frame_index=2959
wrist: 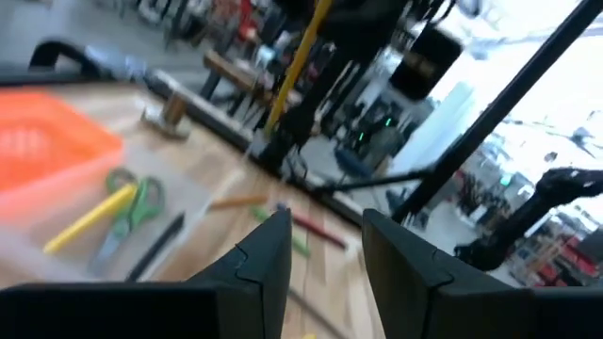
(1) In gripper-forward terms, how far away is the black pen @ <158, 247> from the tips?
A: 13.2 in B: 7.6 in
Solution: B: 7.6 in
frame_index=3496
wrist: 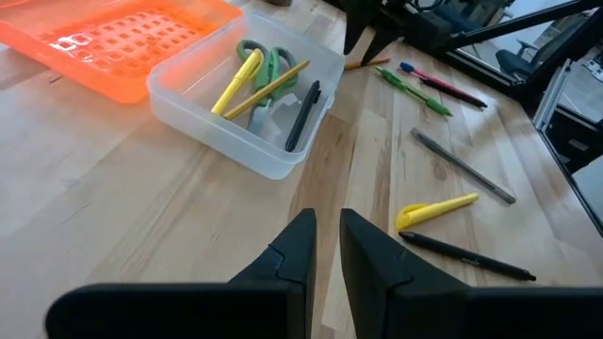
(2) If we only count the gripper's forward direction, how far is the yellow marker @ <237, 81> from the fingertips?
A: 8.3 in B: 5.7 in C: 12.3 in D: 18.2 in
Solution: A: 8.3 in
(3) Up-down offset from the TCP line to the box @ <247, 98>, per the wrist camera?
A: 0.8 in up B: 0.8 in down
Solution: A: 0.8 in up
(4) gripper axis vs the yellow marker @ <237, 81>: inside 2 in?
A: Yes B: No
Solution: B: No
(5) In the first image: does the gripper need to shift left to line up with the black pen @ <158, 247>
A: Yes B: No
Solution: A: Yes
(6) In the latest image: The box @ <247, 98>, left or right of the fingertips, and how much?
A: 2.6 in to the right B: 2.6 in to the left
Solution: B: 2.6 in to the left
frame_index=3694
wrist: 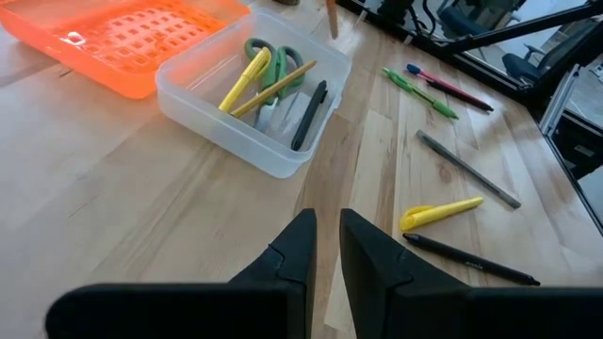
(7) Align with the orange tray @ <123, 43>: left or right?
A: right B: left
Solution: B: left
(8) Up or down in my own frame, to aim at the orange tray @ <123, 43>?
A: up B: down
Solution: A: up
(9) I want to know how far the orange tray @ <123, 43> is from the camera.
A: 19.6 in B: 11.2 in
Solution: B: 11.2 in
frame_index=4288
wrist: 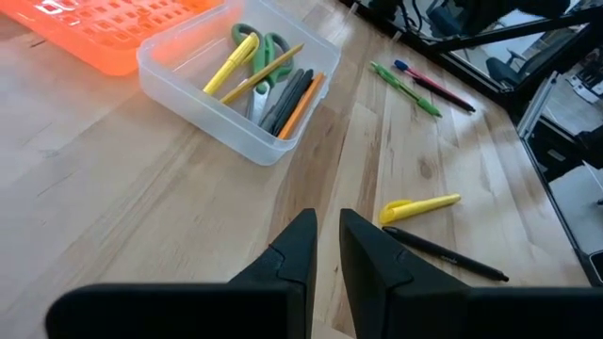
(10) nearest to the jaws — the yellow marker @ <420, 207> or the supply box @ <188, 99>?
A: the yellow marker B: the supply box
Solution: B: the supply box
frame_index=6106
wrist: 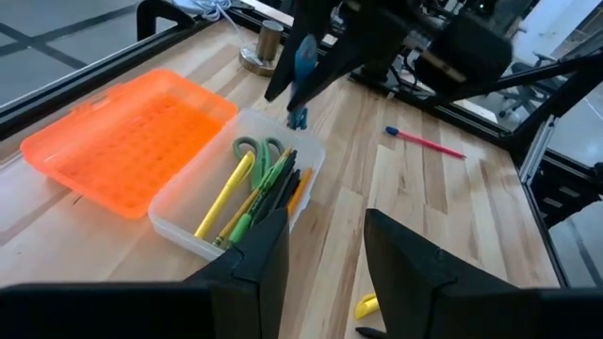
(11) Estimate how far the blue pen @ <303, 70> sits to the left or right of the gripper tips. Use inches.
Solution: 0.4 in to the left
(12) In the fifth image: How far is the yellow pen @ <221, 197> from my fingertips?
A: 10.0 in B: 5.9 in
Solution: A: 10.0 in
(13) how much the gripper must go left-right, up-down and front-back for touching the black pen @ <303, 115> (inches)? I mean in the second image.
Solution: 0.4 in to the left / 0.1 in up / 8.6 in forward
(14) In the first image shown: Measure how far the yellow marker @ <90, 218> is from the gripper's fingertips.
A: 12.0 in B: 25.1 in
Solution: A: 12.0 in
